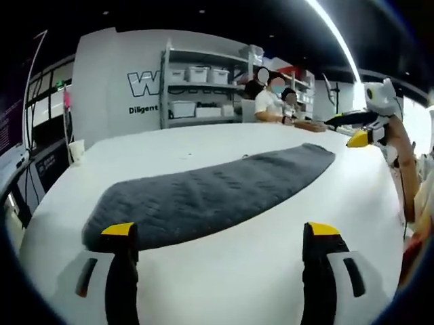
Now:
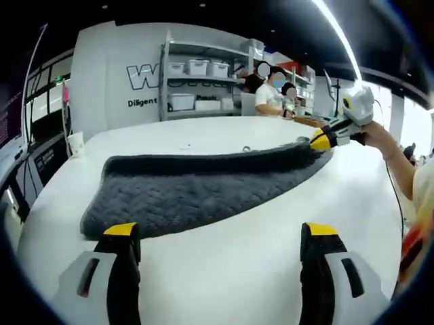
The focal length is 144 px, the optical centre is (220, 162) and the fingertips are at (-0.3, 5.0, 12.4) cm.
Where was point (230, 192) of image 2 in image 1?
[230, 203]
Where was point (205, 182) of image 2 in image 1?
[205, 193]
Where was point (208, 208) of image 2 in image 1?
[208, 219]
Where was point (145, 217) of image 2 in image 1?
[145, 228]
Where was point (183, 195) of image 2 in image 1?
[183, 206]
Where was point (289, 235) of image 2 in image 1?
[290, 241]
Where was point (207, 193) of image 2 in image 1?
[207, 204]
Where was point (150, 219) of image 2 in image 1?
[150, 230]
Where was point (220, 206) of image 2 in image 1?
[220, 217]
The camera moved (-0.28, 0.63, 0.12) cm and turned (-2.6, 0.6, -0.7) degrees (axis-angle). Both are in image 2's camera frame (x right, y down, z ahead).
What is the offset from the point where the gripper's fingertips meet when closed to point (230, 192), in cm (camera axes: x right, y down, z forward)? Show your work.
In image 1: (230, 203)
Lens distortion: small
Corrected for the turn = (230, 203) rotated by (2.6, -0.6, 0.7) degrees = (228, 196)
Shift in y = 196 - 192 = 4 px, too small to triangulate
Depth: about 21.5 cm
Right of the camera: about 1.6 cm
Down from the camera: about 4.6 cm
From the fingertips = (right, down, depth) - fingertips = (1.6, 4.6, 21.5) - (-0.3, 5.0, 12.4) = (1.9, -0.4, 9.1) cm
If I closed now, would that point be between the fingertips? no
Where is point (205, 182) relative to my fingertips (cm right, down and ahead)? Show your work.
In image 1: (205, 193)
Lens distortion: small
Corrected for the turn = (205, 193) rotated by (2.6, -0.6, 0.7) degrees = (203, 186)
Shift in y = 186 - 182 = 4 px, too small to triangulate
Depth: about 23.8 cm
Right of the camera = (x - centre x) * depth / focal length = (205 - 220) * 23.8 / 144 = -2.5 cm
Down from the camera = (y - centre y) * depth / focal length = (182 - 162) * 23.8 / 144 = 3.3 cm
From the fingertips = (right, down, depth) - fingertips = (-2.5, 3.3, 23.8) - (-0.3, 5.0, 12.4) = (-2.2, -1.7, 11.4) cm
If I closed now, would that point be between the fingertips? no
